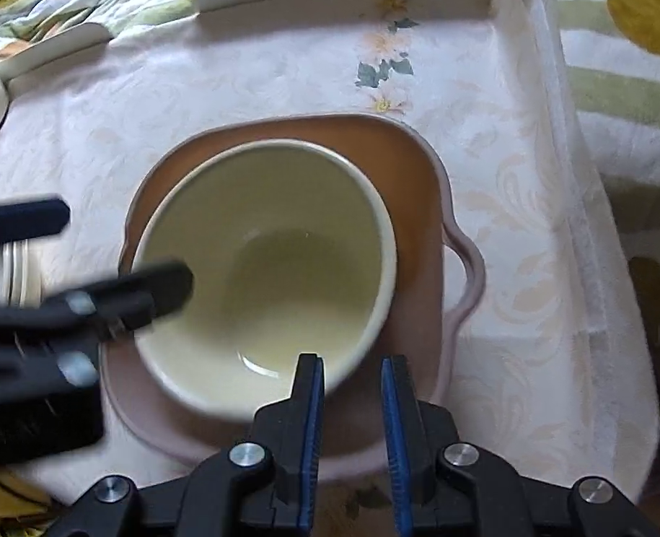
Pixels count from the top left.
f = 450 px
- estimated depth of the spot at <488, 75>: 0.245 metres
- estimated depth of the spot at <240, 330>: 0.165 metres
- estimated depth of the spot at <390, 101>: 0.257 metres
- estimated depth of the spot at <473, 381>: 0.194 metres
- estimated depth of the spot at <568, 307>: 0.188 metres
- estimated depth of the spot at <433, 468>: 0.072 metres
